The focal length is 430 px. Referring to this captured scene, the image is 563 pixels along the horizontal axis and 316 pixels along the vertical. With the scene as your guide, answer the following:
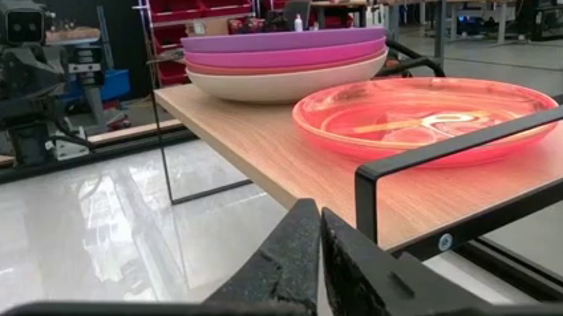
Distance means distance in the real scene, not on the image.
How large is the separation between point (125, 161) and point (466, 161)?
0.583 meters

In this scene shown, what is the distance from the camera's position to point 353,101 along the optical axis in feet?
1.005

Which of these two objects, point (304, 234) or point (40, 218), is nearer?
point (304, 234)

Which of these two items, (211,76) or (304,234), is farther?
(211,76)

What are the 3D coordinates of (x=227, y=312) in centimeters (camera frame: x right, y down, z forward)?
(-0.4, 1.3, 3.6)

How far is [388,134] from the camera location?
26.4 cm

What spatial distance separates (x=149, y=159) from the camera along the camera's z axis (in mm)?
675

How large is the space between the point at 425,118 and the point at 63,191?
1.651ft

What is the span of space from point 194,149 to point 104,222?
233mm

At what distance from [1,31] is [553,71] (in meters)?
4.500

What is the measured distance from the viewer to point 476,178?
0.196m

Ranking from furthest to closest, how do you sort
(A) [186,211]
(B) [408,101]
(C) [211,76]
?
(A) [186,211] → (C) [211,76] → (B) [408,101]

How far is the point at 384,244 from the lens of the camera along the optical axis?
154 mm

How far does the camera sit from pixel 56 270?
41.9 cm

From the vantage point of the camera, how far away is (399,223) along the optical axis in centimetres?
16.6

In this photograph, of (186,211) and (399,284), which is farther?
(186,211)

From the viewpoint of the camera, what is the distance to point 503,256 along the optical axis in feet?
1.337

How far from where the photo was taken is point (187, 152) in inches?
27.58

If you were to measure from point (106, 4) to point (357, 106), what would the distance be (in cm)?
393.2

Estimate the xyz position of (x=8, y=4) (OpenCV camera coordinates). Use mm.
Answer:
(-340, -191, 513)

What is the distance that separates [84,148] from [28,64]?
0.716 ft

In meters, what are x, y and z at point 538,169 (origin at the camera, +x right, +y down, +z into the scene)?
(0.119, 0.005, 0.201)

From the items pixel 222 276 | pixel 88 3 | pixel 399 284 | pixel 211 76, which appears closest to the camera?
pixel 399 284
